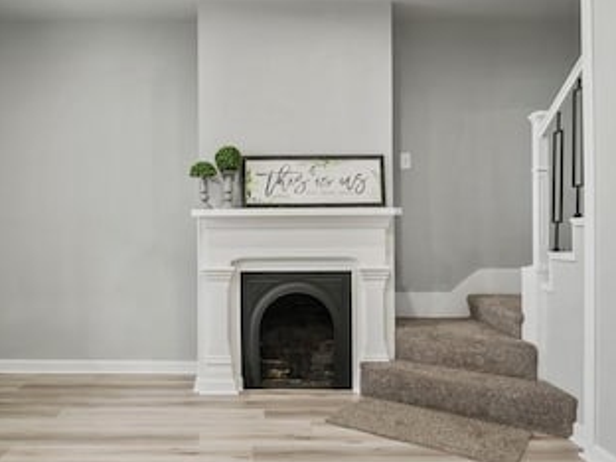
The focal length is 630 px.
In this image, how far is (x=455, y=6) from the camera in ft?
14.1

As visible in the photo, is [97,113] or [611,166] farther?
[97,113]

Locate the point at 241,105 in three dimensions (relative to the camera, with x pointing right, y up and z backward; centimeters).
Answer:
(-45, 83, -410)

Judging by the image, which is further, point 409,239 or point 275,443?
point 409,239

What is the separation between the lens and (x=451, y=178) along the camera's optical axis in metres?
4.73

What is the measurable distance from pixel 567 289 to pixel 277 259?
1.68 metres

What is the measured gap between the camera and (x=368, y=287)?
406 centimetres

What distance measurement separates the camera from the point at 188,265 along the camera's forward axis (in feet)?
14.8

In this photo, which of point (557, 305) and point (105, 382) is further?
point (105, 382)

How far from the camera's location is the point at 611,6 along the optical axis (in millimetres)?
2849

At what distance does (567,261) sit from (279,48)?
2166mm

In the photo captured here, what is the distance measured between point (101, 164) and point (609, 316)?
331 cm

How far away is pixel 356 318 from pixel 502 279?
1.31 metres

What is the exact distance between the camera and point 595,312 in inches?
117

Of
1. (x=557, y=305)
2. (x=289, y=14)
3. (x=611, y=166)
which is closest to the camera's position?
(x=611, y=166)

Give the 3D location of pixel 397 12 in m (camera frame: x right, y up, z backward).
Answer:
(0.60, 1.50, -4.38)

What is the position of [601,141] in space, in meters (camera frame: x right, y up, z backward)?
(1.28, 0.40, -2.91)

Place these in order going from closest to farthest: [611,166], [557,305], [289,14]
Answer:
[611,166]
[557,305]
[289,14]

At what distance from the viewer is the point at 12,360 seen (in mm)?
4376

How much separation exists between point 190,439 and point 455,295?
7.88ft

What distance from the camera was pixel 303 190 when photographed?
13.6 ft

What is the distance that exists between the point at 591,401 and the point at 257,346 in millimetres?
1931

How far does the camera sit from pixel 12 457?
9.08 ft
